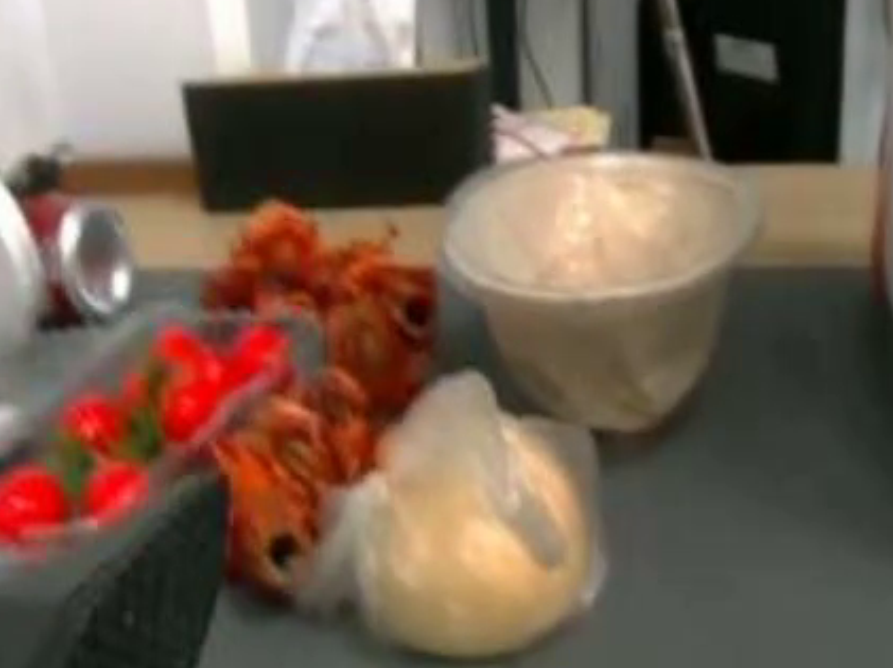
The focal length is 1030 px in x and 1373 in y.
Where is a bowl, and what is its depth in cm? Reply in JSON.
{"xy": [631, 334], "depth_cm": 41.7}
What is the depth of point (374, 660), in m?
0.342
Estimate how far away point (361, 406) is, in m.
0.452
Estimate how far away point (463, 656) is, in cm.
33.7
